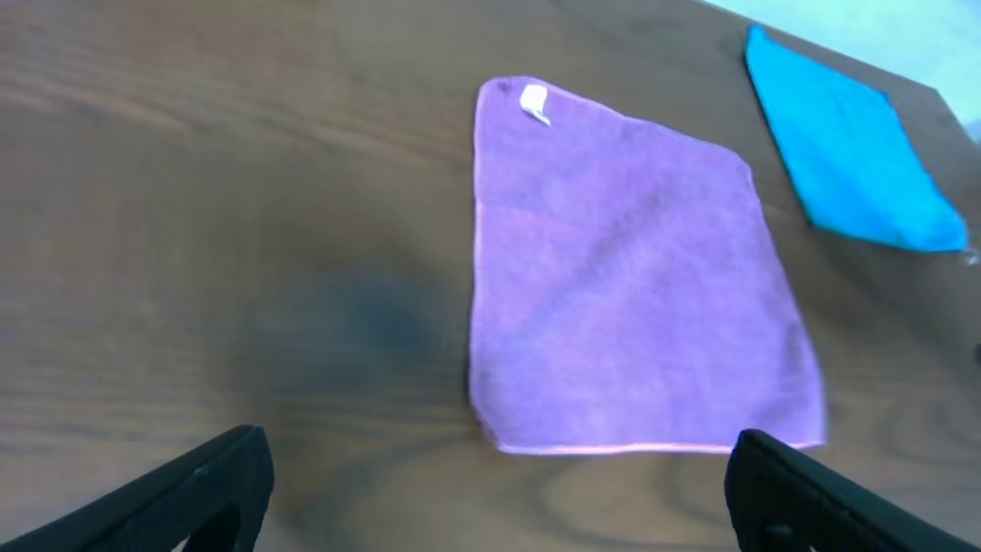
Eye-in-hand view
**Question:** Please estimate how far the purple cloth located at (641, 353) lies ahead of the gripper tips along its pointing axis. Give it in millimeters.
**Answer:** Roughly 220 millimeters

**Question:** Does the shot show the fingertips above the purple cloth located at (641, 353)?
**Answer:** No

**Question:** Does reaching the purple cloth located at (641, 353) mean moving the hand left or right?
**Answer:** Right

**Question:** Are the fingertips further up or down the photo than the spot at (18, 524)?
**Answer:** Up

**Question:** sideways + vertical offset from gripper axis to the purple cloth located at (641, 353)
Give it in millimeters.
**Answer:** Right by 104 millimeters, then down by 130 millimeters

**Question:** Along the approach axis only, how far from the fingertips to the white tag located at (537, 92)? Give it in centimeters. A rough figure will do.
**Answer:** Roughly 38 centimeters

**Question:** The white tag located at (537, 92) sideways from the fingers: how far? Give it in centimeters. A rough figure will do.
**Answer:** Right by 4 centimeters

